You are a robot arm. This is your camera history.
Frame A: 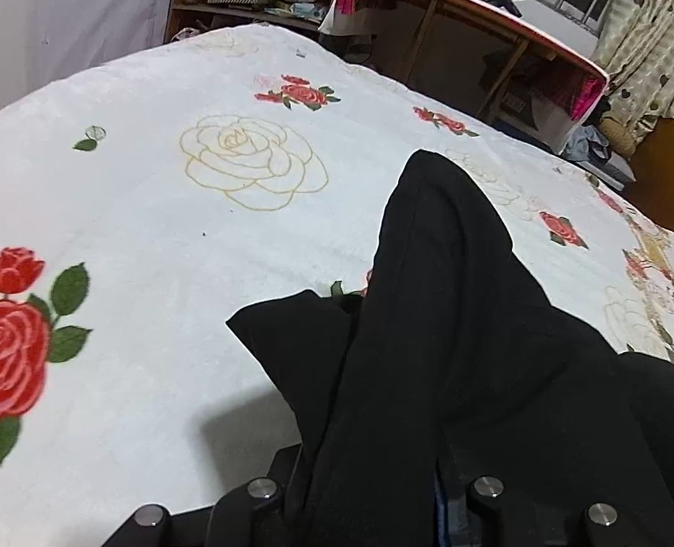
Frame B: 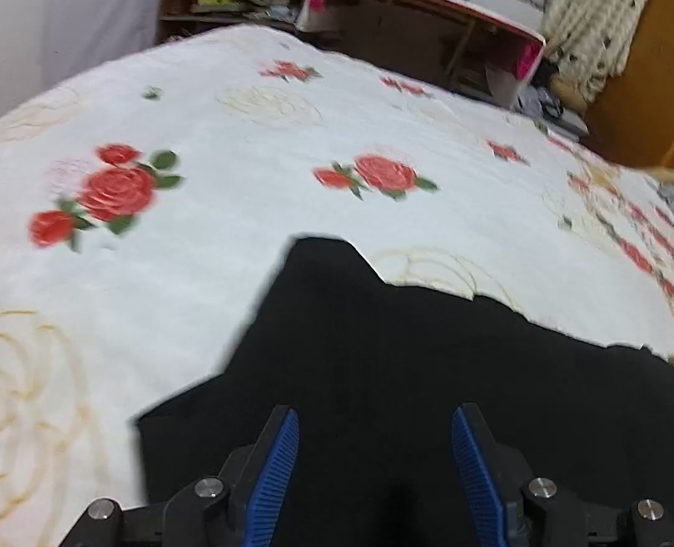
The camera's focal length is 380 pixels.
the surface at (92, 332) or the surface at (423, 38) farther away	the surface at (423, 38)
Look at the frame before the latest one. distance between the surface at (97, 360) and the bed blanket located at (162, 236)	123 mm
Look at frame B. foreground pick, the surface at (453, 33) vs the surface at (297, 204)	the surface at (297, 204)
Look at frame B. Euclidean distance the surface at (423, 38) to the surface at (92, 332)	1828 mm
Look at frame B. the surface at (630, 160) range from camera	1210 mm
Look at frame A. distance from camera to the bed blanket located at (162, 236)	295 mm
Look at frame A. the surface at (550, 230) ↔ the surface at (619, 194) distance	1243 mm
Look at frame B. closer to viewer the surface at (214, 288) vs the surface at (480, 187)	the surface at (214, 288)
